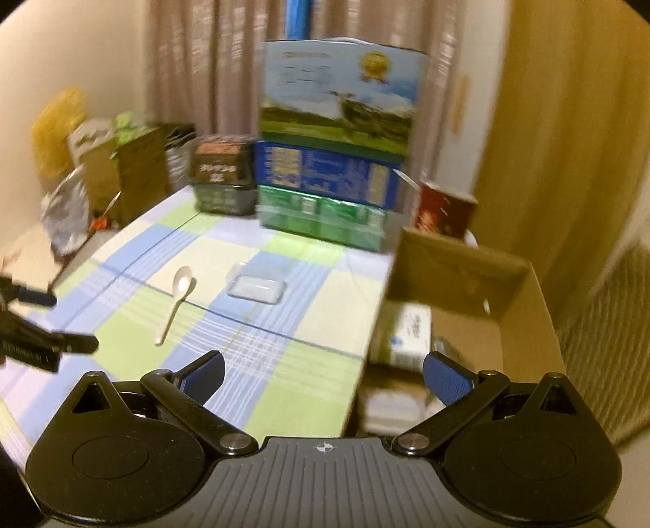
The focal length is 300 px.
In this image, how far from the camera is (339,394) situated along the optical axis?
35.9cm

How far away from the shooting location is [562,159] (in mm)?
516

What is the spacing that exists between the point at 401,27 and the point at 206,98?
1097 millimetres

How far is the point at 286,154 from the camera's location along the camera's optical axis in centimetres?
53.6

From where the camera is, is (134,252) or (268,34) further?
(268,34)

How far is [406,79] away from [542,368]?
444 mm

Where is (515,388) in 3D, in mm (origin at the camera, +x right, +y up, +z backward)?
(59, -33, -76)

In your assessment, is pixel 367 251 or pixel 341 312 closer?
pixel 341 312

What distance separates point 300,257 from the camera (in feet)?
1.880

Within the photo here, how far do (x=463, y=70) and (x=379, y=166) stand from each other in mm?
807

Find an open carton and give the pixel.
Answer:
(524, 308)

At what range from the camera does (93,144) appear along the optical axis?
112.4 cm

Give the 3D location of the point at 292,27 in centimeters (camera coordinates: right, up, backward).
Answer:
(-15.3, 123.8, -109.1)

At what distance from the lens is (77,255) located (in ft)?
2.570

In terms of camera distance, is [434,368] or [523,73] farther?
[523,73]

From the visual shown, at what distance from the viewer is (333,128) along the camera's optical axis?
1.561 feet

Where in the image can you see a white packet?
[410, 337]

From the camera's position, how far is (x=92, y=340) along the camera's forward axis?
8.58 inches

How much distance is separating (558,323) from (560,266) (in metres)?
0.226
